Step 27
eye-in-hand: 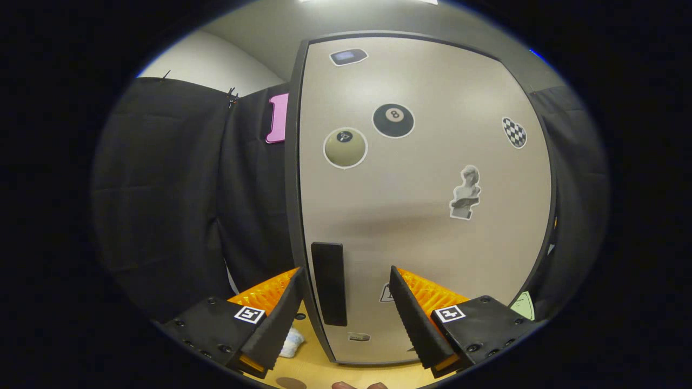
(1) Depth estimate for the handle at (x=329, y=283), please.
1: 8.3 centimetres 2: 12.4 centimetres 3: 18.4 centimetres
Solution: 3: 18.4 centimetres
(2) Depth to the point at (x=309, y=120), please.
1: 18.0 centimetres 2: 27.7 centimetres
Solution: 1: 18.0 centimetres
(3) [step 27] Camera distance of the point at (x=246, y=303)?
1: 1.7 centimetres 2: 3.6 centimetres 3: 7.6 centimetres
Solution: 3: 7.6 centimetres
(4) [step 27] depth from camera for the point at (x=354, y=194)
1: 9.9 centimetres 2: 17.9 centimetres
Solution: 2: 17.9 centimetres
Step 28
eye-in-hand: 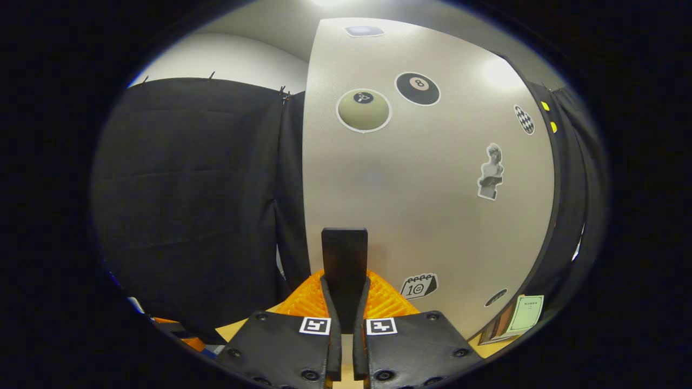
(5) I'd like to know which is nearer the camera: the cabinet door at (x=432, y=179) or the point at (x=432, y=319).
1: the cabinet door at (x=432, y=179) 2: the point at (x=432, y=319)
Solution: 2: the point at (x=432, y=319)
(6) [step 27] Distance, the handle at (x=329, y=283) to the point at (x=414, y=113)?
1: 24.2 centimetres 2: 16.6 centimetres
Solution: 1: 24.2 centimetres
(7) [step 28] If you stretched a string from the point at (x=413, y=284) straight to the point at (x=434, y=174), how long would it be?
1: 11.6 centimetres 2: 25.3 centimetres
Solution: 1: 11.6 centimetres
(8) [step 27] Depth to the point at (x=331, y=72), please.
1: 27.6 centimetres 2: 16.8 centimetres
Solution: 2: 16.8 centimetres
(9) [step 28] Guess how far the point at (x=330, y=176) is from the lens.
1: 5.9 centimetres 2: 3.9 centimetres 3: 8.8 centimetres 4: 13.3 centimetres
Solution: 4: 13.3 centimetres
